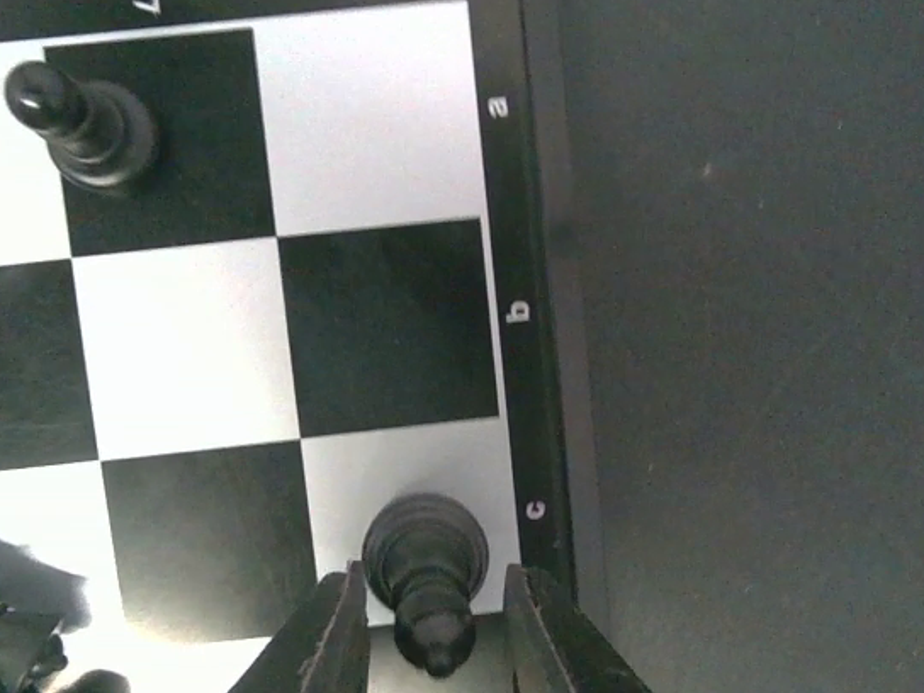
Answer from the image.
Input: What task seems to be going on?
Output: Picking up or placing a chess piece.
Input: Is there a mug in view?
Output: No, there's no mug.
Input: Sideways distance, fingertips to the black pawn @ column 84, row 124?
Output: Estimate: 0.046 metres left.
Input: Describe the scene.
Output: A wrist camera looks down at the corner of a black and white chessboard on a dark grey surface. One dark chess piece stands on a black square at the upper left, and another is on a white square at the bottom, near the gripper's two dark fingers. Letters are printed along the board's black border, and part of another dark object shows at the lower left.
